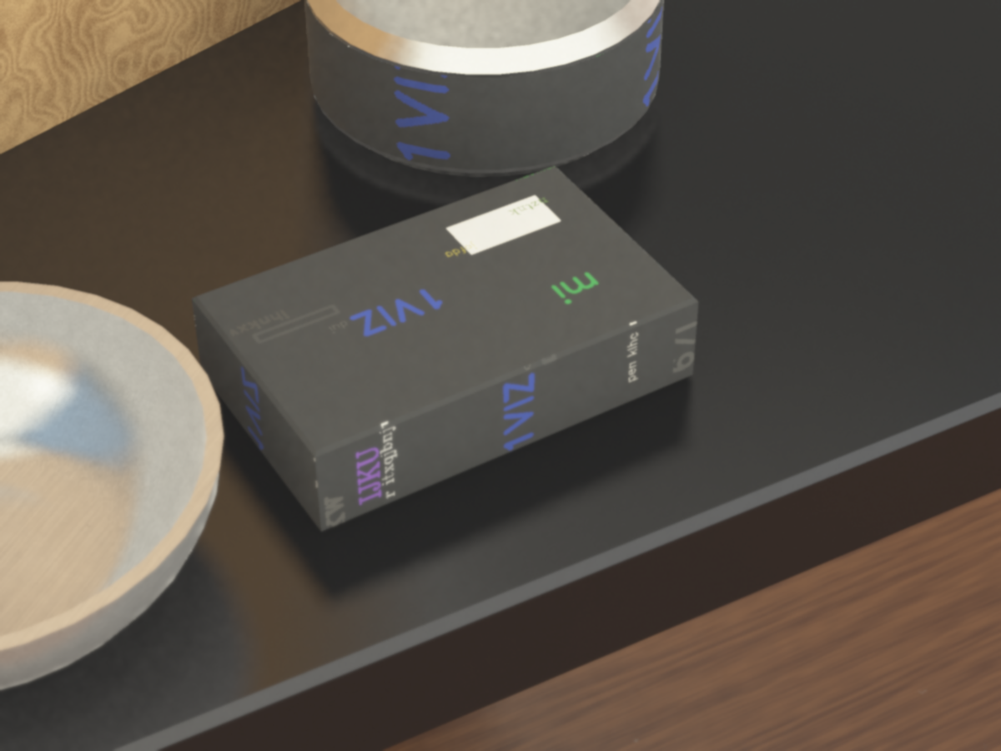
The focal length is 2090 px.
### The box at pixel (442, 342) is how far from the point at (520, 456), in centimetres?
~2.8 cm

### is the box at pixel (442, 342) nearer to camera compared to the point at (7, 677)
Reply YES or NO.
NO

### Looking at this photo, what's the depth of the point at (520, 456), in centimetres?
~41.6 cm

### Let me check the distance from the point at (7, 677) to the point at (339, 171). Measure in centimetres.
~17.7 cm

### Report the depth value at the point at (339, 171). Measure in centimetres.
~48.7 cm

